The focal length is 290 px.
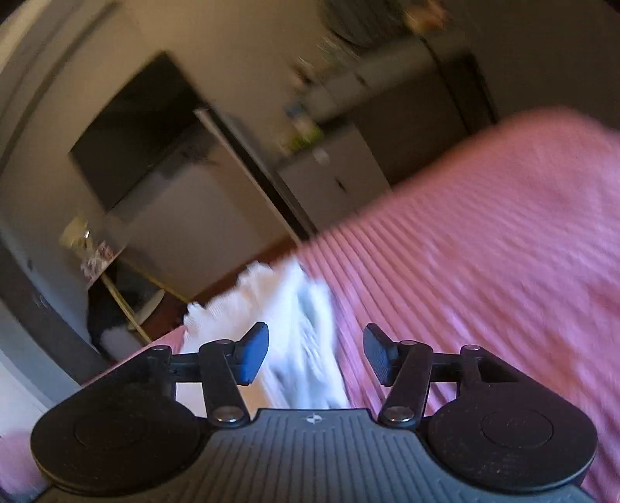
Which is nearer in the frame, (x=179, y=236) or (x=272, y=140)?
(x=272, y=140)

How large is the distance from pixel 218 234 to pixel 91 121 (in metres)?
1.205

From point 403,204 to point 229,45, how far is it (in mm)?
1510

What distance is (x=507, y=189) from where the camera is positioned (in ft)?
0.836

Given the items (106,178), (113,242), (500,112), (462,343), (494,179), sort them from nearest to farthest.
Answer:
(462,343) < (494,179) < (500,112) < (106,178) < (113,242)

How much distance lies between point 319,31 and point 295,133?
62.4 cm

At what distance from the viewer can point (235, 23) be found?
1.130 metres

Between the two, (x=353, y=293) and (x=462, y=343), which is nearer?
(x=462, y=343)

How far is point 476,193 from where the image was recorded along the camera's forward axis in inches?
11.20

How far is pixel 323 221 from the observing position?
1.329m

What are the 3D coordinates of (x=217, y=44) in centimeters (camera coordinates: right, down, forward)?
(-53.9, -120.0, 118.4)

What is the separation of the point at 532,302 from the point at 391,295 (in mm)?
126

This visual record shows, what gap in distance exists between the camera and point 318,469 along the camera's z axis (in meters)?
0.043

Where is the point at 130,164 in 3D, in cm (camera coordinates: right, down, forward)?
(-112.7, -59.6, 141.7)

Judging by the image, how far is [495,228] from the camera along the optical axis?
22.9cm

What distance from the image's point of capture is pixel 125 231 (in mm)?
1690

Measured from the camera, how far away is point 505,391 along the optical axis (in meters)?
0.055

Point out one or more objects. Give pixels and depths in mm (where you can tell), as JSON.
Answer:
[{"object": "white garment", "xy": [295, 329]}, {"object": "bedspread", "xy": [484, 252], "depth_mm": 218}]
